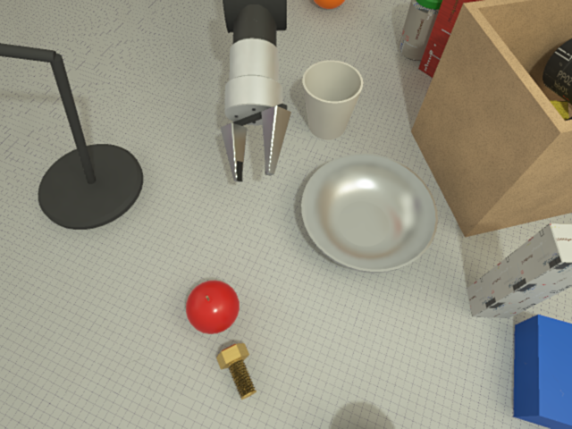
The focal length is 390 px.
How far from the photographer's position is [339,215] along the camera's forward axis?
553 millimetres

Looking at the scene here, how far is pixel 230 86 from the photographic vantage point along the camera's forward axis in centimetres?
47.4

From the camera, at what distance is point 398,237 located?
0.533 meters

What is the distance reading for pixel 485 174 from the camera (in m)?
0.465

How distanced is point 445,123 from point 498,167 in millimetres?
116

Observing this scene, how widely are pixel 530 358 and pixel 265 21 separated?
50.7 centimetres

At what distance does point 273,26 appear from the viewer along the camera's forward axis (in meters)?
0.497

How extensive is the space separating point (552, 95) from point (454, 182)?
0.260 m

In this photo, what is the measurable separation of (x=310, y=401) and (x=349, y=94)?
0.439 metres

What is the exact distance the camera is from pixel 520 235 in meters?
0.540

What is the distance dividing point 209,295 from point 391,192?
297mm

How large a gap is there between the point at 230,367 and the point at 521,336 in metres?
0.348

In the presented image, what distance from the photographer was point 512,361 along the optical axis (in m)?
0.458

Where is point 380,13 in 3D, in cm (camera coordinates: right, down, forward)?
(19.3, -41.2, 78.7)

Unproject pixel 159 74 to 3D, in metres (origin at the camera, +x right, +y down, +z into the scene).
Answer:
(-0.228, -0.253, 0.701)

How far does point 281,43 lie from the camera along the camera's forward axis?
2.436 ft

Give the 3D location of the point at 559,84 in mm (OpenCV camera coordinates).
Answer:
(357, -170, 495)

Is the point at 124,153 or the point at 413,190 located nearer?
the point at 413,190

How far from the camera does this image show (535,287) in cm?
38.0
